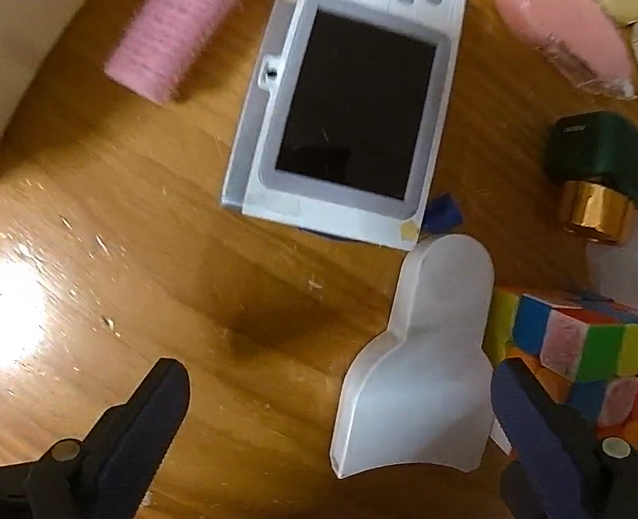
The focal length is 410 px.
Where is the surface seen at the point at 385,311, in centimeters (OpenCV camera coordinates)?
(2.3, 1.8, 14.4)

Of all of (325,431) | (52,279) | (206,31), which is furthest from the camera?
(325,431)

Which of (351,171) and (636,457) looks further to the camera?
(351,171)

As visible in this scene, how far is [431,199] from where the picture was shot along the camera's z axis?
0.458 ft

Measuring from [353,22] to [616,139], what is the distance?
0.094m

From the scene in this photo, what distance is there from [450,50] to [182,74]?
82 millimetres

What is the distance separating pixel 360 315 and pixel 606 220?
0.094 metres

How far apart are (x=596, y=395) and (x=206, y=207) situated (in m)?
0.137

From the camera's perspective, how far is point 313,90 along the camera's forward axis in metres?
0.105

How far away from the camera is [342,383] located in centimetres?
14.6

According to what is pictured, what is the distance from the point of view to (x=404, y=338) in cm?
12.5

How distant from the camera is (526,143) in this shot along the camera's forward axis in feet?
0.465

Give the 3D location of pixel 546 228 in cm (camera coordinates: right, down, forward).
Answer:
(9.1, -1.2, 14.8)

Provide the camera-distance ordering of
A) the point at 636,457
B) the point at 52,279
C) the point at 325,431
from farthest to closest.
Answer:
1. the point at 325,431
2. the point at 52,279
3. the point at 636,457

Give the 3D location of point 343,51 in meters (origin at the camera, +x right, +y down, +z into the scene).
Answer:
(0.006, -0.057, 0.104)

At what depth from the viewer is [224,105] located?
0.125 m

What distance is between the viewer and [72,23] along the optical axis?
11.2 centimetres

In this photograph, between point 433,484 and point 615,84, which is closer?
point 615,84

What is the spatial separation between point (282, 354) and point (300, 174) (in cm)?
6.5

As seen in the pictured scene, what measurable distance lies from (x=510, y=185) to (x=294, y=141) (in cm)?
8.7

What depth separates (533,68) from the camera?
0.137 metres

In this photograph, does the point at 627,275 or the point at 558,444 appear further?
the point at 627,275

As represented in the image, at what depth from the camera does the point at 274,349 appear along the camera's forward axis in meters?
0.140
